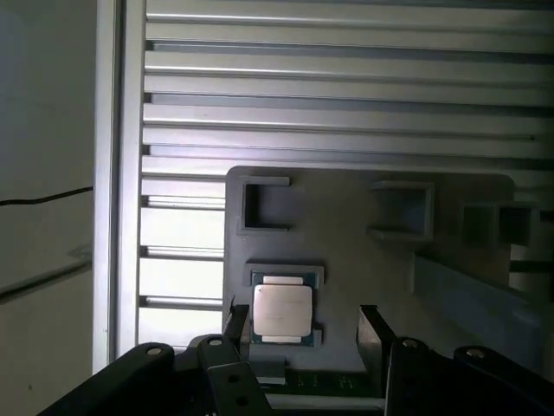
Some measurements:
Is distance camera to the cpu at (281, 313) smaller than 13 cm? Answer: nope
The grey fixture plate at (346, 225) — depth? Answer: The camera is 25.7 cm from the grey fixture plate at (346, 225).
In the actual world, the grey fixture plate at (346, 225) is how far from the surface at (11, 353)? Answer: I get 138.3 cm.
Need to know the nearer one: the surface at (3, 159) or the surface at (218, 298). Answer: The surface at (218, 298) is closest.
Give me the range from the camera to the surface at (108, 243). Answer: The camera is 26.6 cm from the surface at (108, 243).
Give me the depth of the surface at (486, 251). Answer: Maybe 25.8 cm.
